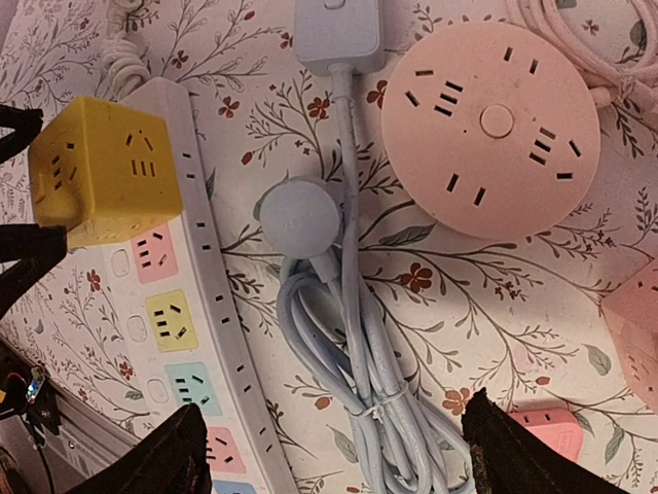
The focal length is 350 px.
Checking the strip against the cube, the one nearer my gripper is the strip.
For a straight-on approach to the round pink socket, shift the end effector 0.067 m right and 0.075 m up.
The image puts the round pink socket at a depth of 0.130 m.
